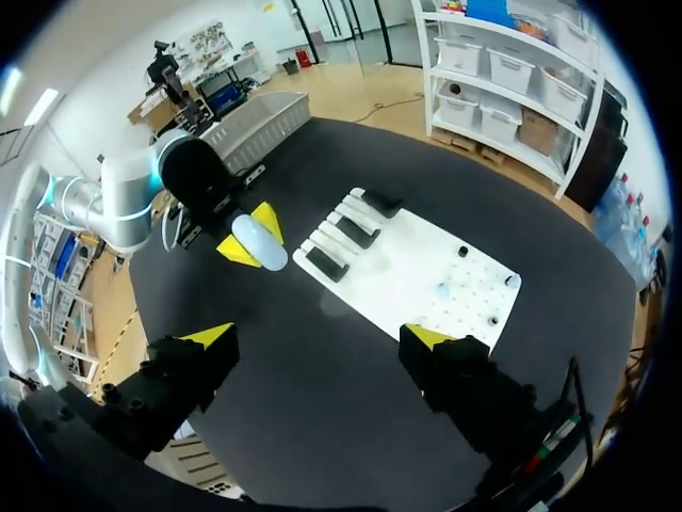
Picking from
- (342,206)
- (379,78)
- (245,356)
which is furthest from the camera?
(379,78)

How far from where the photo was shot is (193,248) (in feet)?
1.37

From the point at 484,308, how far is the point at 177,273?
1.763 feet

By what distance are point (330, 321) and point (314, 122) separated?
490 mm

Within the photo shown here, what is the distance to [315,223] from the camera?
35.6cm

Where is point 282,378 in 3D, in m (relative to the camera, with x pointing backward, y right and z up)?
(-0.253, -0.057, -0.167)

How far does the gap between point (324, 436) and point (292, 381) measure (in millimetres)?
85

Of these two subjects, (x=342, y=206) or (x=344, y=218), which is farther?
(x=342, y=206)

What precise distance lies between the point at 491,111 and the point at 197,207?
5.173 feet

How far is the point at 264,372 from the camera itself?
0.860ft

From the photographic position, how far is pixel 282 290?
1.034ft

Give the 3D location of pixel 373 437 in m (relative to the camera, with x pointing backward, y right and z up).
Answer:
(-0.188, 0.053, -0.218)

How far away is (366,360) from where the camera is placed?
0.24 meters

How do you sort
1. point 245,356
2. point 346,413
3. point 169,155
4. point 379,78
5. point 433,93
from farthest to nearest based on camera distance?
point 379,78
point 433,93
point 245,356
point 346,413
point 169,155

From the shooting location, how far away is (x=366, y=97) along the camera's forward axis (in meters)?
1.98

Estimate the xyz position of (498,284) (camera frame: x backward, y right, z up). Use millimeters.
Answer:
(-224, 217, -45)

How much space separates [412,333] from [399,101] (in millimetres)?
2375

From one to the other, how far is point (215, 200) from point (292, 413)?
0.894ft

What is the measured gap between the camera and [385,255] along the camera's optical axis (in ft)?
0.96

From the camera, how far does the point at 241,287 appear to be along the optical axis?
1.107 ft

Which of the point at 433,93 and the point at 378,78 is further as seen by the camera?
the point at 378,78

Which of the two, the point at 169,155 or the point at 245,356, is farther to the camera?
the point at 245,356

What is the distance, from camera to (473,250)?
0.842ft
